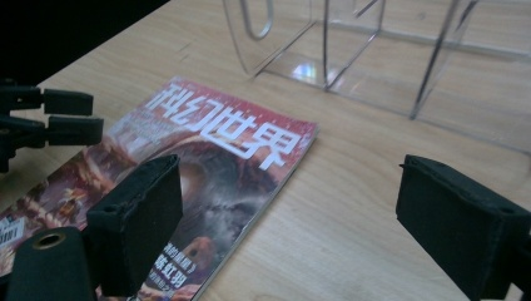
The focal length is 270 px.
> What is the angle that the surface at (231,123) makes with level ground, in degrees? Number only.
2
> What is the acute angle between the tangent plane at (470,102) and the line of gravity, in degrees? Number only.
90
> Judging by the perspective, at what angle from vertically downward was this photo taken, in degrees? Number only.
40
